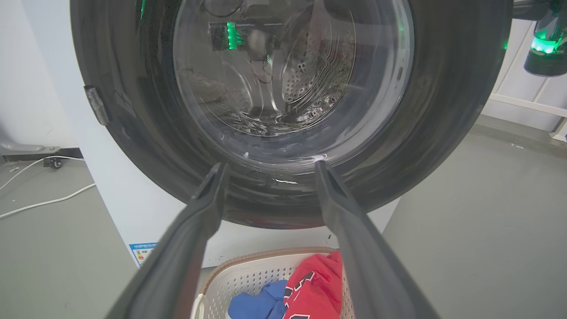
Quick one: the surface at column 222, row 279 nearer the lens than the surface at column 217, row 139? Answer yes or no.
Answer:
no
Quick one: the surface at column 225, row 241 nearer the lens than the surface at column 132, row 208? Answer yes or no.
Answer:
no
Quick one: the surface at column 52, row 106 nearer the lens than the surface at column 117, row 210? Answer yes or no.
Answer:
no
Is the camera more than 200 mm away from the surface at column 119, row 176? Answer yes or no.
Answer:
yes
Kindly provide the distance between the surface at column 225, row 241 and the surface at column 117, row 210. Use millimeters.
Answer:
213 mm
